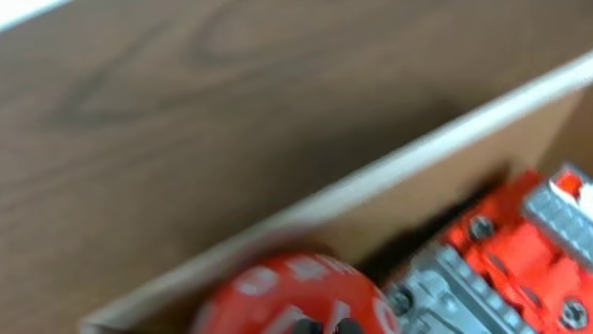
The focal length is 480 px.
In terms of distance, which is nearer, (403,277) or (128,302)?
(128,302)

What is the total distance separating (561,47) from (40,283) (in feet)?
1.045

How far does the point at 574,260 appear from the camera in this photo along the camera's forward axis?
0.146m

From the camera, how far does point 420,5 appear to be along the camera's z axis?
305 mm

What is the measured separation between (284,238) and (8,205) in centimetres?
20.4

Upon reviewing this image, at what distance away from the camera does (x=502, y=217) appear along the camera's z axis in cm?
17.0

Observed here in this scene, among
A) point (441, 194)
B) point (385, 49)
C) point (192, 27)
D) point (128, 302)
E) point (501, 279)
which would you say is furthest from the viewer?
point (192, 27)

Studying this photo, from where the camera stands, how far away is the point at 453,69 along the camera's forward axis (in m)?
0.278

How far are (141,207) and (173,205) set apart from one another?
18 millimetres

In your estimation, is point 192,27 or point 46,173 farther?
point 192,27

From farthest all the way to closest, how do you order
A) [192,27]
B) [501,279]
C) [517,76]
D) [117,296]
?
[192,27] > [517,76] > [117,296] > [501,279]

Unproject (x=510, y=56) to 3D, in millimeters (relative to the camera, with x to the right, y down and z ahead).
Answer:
(127, -66, 277)

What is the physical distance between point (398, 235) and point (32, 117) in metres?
0.238

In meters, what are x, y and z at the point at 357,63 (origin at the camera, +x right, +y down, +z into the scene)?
(0.038, -0.062, 0.289)

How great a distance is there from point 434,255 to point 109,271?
16.7 centimetres

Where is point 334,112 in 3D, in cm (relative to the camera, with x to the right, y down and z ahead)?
(2.2, -3.1, 27.4)

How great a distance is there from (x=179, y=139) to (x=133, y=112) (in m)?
0.038

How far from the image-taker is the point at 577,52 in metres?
0.273

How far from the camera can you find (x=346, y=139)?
26.4 centimetres

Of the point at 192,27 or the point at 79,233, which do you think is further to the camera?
the point at 192,27

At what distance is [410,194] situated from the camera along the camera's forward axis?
0.165m

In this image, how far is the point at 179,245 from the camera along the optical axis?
24.8 cm

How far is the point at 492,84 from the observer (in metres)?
0.269
